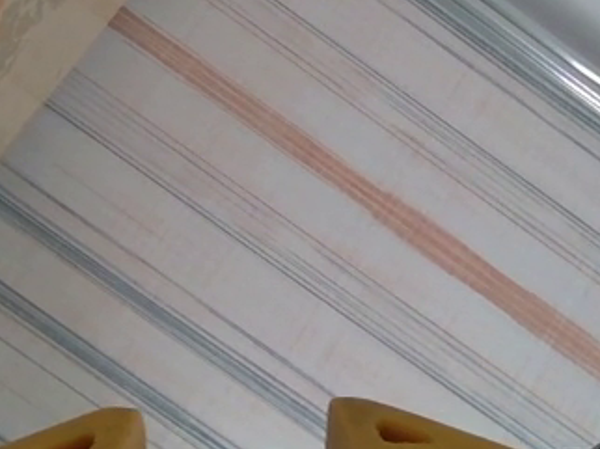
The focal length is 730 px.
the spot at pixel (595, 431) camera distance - 33.1 inches
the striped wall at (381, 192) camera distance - 31.4 inches
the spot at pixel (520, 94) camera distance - 33.3 inches
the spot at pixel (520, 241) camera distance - 32.8 inches
